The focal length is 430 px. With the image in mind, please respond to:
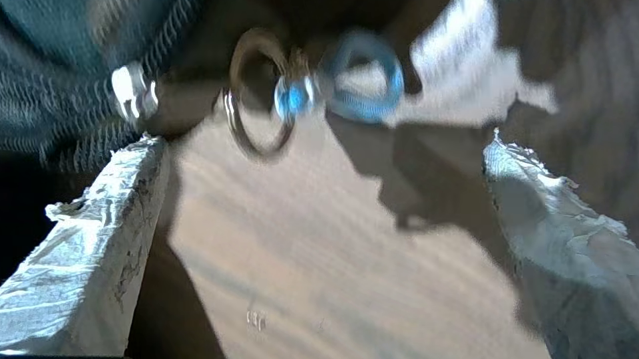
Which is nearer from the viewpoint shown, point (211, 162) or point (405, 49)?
point (405, 49)

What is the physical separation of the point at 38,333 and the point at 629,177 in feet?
0.785

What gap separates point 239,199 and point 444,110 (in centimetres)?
14.8

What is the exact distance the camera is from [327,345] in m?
0.321

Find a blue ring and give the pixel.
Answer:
(363, 73)

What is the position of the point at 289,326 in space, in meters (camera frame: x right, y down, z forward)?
(-0.023, 0.113, 0.327)

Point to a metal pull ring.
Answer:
[257,94]

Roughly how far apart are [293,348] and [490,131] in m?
0.222

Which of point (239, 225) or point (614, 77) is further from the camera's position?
point (239, 225)

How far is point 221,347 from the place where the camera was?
1.205ft

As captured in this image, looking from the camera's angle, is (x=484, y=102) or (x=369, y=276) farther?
(x=369, y=276)

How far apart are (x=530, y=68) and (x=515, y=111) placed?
2.1cm

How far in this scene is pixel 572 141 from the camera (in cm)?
21.0

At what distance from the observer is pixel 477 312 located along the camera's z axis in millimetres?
266

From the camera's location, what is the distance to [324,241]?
28.4 centimetres

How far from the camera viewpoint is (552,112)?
209 mm

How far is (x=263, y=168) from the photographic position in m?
0.279

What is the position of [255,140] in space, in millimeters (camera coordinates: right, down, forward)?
(-41, -25, 274)

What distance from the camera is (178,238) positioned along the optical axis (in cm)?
33.1
